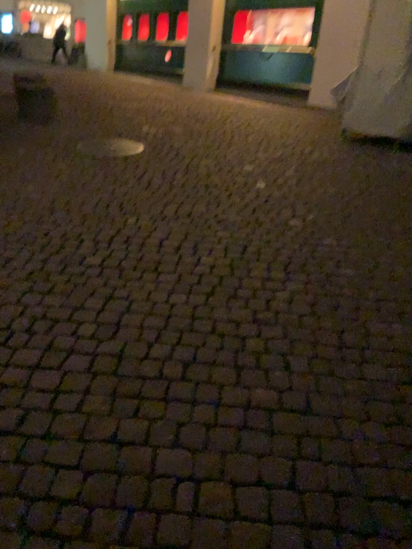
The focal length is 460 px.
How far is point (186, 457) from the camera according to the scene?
1.49m

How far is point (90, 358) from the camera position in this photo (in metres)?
1.92

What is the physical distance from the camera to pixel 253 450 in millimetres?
1531

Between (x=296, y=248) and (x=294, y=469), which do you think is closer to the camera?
(x=294, y=469)

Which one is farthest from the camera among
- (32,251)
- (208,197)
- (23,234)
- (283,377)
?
(208,197)

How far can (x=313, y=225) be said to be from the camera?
3.36 metres

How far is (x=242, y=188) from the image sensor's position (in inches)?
155

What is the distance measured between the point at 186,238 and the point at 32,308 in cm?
115

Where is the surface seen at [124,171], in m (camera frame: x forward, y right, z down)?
(4.32, -0.76, -0.91)

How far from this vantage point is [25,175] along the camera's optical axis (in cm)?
392

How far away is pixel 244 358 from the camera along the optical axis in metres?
1.95

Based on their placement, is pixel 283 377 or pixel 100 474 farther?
pixel 283 377

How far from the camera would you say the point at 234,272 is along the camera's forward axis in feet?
8.62

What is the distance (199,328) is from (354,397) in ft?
2.40

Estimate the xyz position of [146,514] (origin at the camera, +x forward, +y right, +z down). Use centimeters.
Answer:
(127, -16, 68)

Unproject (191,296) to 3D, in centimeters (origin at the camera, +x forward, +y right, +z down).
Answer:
(238, -7, 14)

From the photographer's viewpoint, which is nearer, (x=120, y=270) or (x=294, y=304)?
(x=294, y=304)

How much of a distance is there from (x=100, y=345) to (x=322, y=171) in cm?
306

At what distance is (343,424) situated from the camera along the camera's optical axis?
163 cm

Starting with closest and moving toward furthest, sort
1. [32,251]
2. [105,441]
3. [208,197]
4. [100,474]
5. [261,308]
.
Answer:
1. [100,474]
2. [105,441]
3. [261,308]
4. [32,251]
5. [208,197]

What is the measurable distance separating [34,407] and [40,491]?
37 centimetres

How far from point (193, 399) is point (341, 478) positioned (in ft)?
1.92

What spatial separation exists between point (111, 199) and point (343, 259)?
1.86 m
